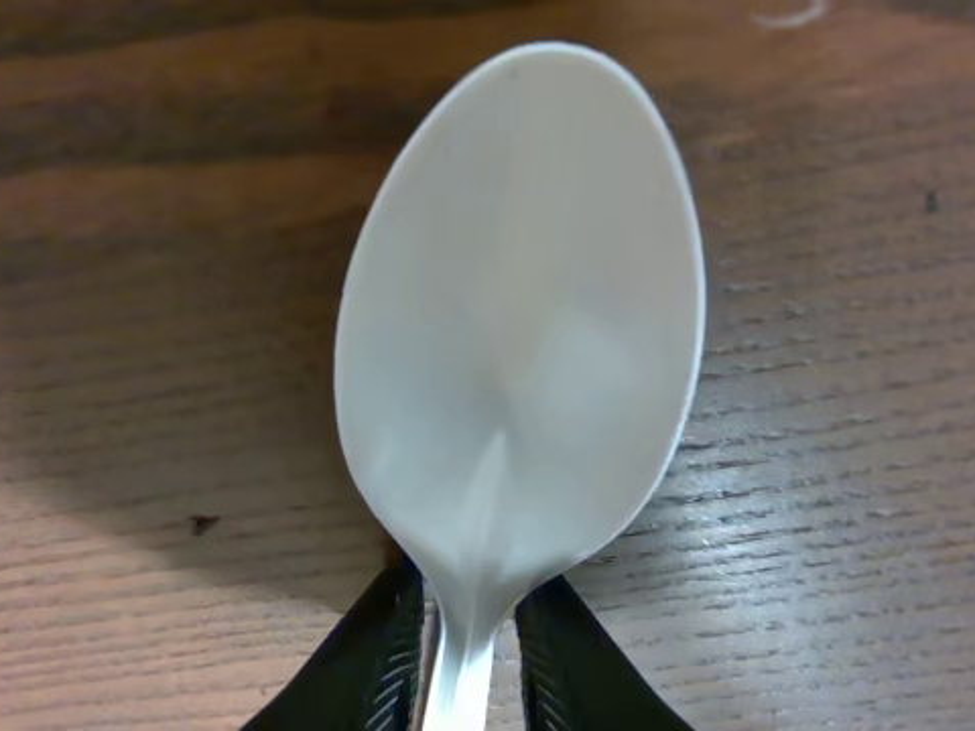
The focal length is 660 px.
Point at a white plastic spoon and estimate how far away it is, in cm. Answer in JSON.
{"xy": [518, 327], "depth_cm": 7.8}
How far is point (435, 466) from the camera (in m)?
0.085
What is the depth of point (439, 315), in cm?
7.8
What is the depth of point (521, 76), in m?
0.068
